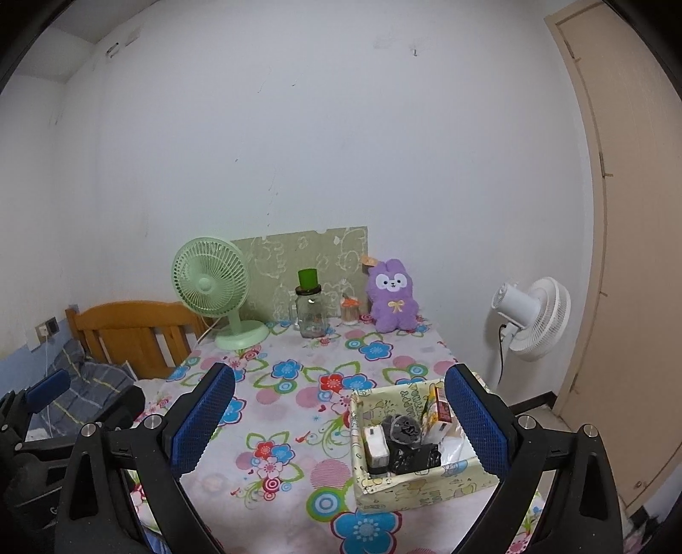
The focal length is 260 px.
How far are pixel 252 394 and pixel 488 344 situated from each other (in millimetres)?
886

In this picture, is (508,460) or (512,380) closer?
(508,460)

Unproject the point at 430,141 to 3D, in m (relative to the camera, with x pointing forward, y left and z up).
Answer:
(0.699, -0.290, 0.478)

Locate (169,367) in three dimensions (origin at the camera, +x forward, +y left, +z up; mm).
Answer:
(914, 716, -317)

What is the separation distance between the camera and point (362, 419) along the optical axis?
0.351 meters

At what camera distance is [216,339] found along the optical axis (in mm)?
733

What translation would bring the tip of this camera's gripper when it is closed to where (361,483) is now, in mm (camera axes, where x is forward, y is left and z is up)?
(78, -21, -151)

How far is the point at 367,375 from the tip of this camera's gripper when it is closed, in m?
0.442

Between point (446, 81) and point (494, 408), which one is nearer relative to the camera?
point (494, 408)

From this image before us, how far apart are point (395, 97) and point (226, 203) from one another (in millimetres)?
641

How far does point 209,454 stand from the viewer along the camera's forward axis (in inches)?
13.40

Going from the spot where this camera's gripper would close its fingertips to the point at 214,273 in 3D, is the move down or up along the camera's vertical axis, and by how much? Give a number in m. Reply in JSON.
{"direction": "up", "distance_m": 0.082}

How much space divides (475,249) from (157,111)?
49.80 inches

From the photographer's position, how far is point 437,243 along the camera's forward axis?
800 millimetres

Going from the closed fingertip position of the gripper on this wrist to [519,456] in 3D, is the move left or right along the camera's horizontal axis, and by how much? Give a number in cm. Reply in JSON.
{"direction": "right", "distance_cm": 5.0}

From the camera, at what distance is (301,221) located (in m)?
0.776

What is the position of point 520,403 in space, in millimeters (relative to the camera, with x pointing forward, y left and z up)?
(1057, -961, -589)

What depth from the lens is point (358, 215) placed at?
773mm

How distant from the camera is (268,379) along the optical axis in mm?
556

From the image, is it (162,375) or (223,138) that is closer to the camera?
(223,138)

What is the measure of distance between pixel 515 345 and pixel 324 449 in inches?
27.75

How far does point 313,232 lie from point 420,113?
0.530 meters

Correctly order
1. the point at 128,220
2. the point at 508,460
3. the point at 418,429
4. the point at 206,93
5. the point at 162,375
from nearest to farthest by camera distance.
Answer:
the point at 508,460 < the point at 418,429 < the point at 206,93 < the point at 128,220 < the point at 162,375

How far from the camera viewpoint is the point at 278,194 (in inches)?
29.41

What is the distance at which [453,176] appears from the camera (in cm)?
73.3

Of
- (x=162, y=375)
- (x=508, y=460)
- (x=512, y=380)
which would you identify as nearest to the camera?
(x=508, y=460)

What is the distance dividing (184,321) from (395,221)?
80.3cm
